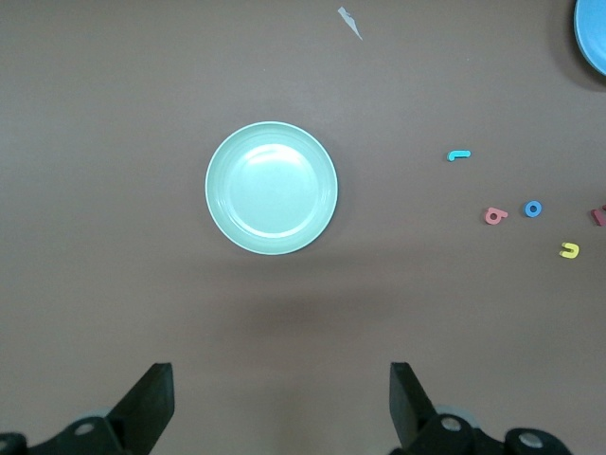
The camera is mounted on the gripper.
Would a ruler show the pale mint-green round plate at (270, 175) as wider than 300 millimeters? no
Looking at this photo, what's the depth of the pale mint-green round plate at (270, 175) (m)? 0.565 meters
